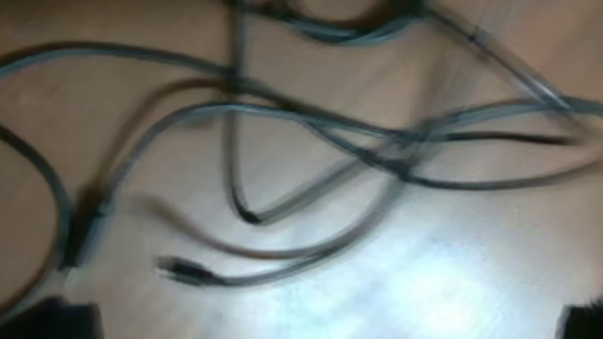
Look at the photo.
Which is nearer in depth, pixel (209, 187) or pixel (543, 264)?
Pixel (209, 187) is nearer.
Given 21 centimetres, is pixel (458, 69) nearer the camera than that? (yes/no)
no
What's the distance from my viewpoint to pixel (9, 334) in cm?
The depth is 8.0 centimetres.
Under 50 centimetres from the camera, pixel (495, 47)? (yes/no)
yes
